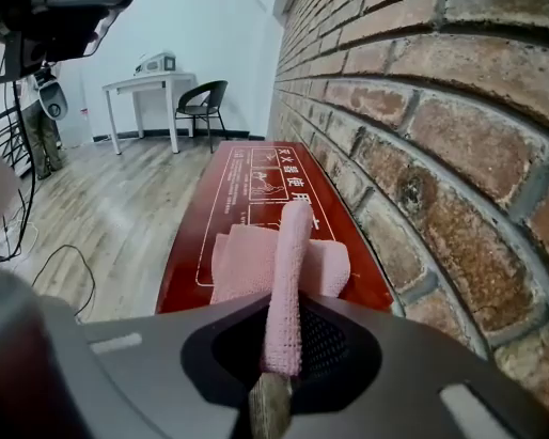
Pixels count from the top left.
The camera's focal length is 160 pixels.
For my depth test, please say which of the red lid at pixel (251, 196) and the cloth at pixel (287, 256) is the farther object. the red lid
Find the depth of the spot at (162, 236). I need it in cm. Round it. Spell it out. seventy-five centimetres
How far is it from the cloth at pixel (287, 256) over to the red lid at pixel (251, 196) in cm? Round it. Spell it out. eleven centimetres
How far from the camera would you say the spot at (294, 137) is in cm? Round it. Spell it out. fifty-two centimetres
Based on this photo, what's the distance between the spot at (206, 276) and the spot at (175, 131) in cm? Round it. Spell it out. one hundred seventy-five centimetres
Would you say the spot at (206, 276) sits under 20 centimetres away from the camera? yes
